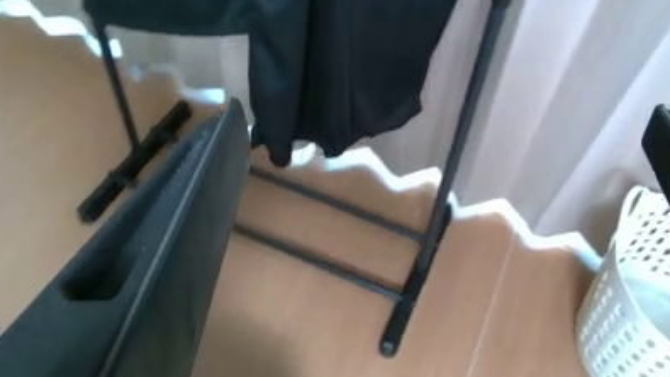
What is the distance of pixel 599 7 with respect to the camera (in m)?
0.802

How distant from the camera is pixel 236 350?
3.679ft

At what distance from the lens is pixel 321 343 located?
3.750ft

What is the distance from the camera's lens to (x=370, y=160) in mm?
1403

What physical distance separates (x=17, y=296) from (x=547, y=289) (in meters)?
1.115

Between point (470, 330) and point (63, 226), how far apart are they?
904 millimetres

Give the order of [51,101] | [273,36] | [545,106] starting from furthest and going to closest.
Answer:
[51,101] → [545,106] → [273,36]

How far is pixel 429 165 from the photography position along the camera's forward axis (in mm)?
1352

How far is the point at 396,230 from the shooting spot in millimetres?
1289

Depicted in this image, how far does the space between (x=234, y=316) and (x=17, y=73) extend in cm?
90.3

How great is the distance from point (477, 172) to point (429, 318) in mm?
342

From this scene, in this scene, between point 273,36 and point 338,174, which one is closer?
point 273,36

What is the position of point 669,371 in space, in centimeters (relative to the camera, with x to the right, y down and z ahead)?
(54.9, 30.2, 84.2)

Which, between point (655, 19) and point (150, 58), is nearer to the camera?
point (655, 19)

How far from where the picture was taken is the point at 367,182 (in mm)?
1375

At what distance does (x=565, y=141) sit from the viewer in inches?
40.84

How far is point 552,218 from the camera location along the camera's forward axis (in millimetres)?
1229

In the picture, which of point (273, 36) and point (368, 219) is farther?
point (368, 219)

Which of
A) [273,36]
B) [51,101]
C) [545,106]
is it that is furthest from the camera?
[51,101]

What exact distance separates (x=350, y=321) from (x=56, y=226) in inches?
25.97

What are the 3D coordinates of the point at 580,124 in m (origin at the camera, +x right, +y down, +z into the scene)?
(0.469, -0.120, 0.981)

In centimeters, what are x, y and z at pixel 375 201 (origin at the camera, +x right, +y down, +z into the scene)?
(10.5, 3.1, 134.6)

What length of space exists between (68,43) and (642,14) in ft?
4.798
